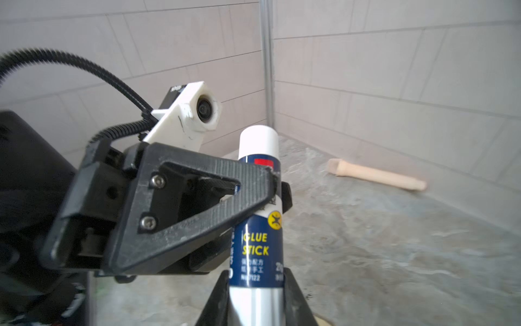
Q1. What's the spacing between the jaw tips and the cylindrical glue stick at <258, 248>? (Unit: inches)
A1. 1.1 inches

